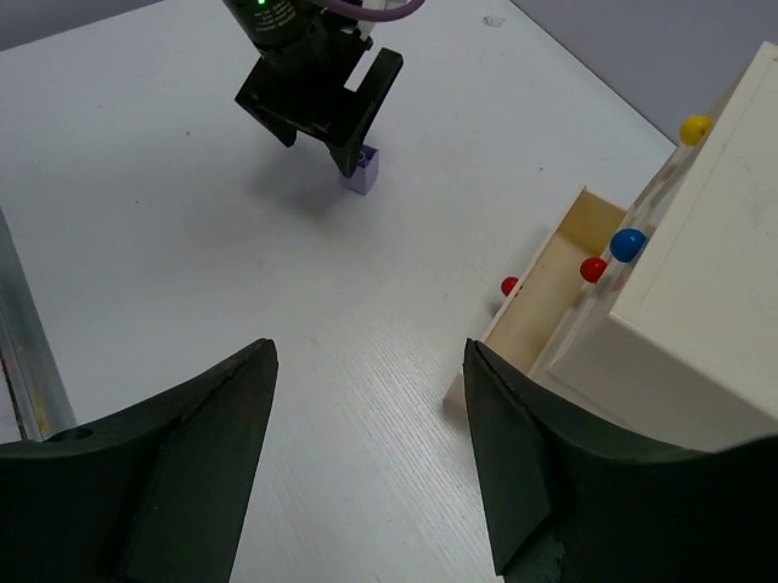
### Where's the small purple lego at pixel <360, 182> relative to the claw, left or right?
Left

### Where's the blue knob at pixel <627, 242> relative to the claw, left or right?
Right

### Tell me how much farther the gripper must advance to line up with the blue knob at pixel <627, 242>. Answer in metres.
0.10 m

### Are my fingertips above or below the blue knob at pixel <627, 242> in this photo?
Below

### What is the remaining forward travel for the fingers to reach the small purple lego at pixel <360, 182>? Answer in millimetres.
332 mm

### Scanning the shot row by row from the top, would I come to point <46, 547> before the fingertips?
No

